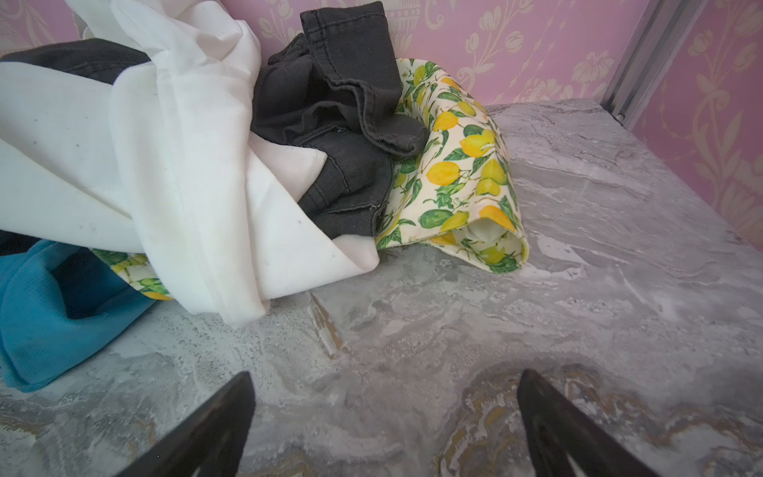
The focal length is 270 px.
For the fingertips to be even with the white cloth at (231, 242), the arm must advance 73 millimetres.
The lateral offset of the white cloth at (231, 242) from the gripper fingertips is 85 millimetres to the left.
